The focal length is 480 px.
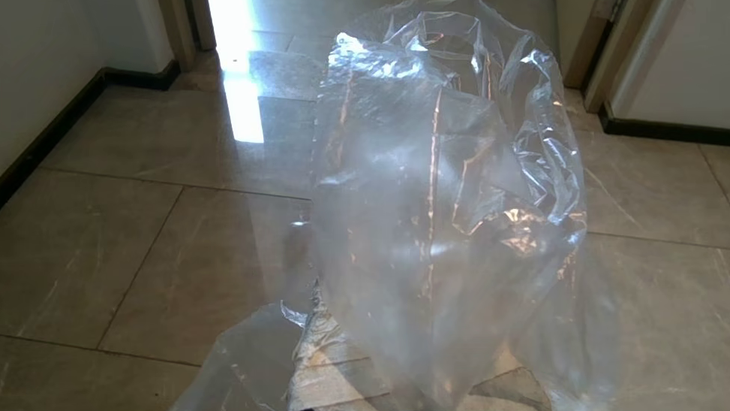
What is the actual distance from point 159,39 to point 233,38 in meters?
0.323

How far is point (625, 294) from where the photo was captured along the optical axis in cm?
93.8

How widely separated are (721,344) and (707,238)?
26.6 centimetres

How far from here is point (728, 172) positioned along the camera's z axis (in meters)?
1.212

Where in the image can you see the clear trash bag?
(444,201)

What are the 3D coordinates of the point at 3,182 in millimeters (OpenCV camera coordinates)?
(-781, -49, 1018)

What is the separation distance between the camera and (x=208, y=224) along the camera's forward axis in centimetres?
101.1

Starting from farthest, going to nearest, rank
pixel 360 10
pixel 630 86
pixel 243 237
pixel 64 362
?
pixel 360 10 → pixel 630 86 → pixel 243 237 → pixel 64 362

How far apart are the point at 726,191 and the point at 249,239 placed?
1.100 meters

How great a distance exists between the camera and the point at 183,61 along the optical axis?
4.600 feet

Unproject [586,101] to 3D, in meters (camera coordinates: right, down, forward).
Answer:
(0.606, -0.287, 1.365)

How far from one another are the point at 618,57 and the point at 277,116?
0.876 meters

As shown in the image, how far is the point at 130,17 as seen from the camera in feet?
4.011

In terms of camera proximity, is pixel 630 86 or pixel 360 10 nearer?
pixel 630 86

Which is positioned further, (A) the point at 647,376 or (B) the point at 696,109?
(B) the point at 696,109

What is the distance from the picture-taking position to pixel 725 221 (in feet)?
3.590

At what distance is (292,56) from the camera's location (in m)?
1.507

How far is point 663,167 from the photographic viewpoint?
120.9cm
